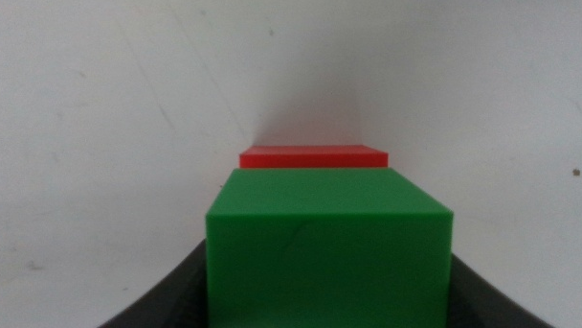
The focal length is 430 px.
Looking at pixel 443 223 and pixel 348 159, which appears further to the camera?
pixel 348 159

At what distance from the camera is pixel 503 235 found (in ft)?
0.659

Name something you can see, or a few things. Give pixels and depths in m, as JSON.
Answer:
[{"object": "red cube", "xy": [313, 157], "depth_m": 0.177}, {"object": "green cube", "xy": [329, 254], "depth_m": 0.097}]

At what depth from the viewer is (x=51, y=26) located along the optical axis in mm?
182

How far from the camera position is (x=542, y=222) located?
0.201 m

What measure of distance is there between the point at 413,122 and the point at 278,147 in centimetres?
6.1

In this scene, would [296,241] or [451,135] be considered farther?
[451,135]

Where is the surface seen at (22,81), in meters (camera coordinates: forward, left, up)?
(0.185, 0.114, 0.035)

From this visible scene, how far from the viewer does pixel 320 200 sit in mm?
109

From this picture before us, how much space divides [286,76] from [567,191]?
13.9 centimetres

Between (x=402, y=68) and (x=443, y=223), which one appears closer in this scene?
(x=443, y=223)

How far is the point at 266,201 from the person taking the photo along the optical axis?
0.356 ft

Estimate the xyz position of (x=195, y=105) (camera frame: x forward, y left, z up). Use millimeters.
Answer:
(188, 41, 26)

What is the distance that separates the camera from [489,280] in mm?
203

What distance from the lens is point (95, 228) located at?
0.194m

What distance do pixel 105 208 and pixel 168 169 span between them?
33mm

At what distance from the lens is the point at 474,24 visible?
0.620ft

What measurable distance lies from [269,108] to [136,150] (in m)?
0.061
